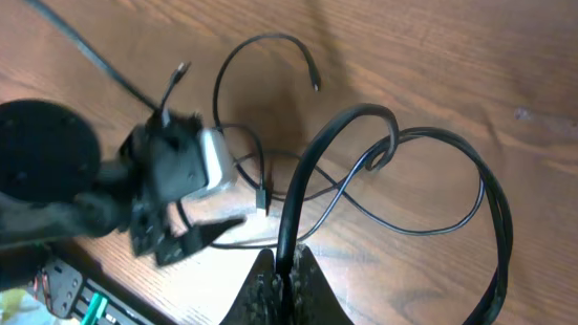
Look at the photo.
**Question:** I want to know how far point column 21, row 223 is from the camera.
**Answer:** About 208 millimeters from the camera.

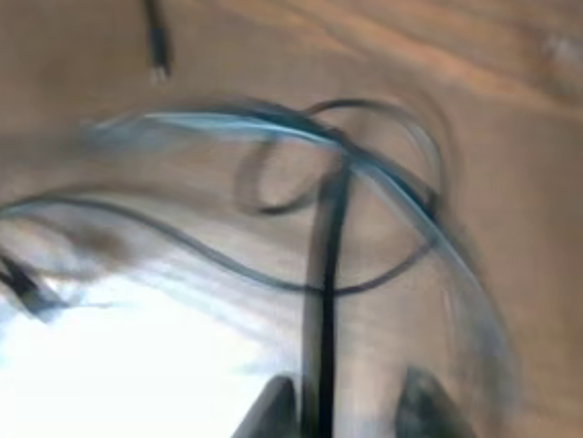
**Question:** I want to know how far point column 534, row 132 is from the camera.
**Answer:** About 386 millimeters from the camera.

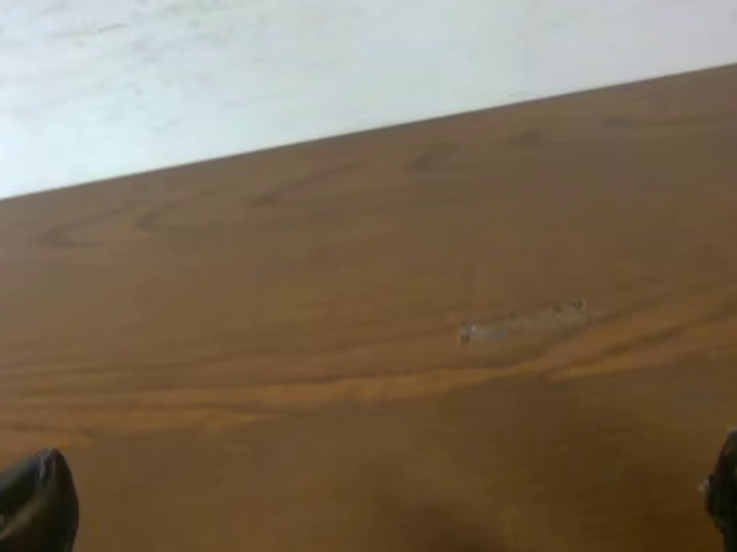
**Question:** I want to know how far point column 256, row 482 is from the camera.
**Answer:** About 308 millimeters from the camera.

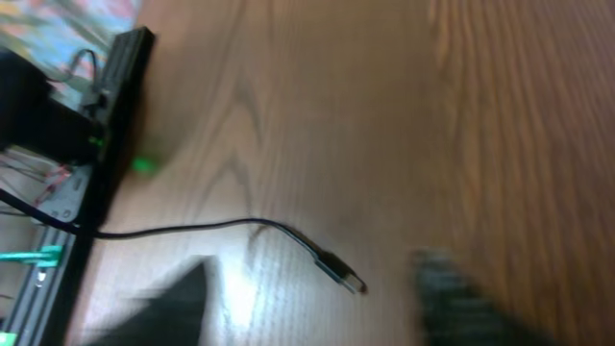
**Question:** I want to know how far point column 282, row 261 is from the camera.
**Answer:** About 272 millimeters from the camera.

